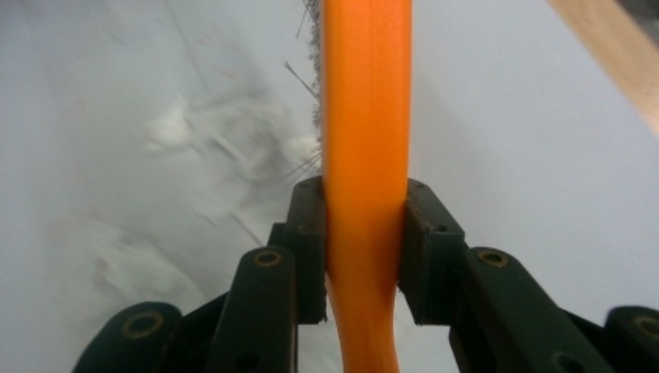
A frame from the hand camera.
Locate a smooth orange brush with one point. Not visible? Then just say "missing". <366, 117>
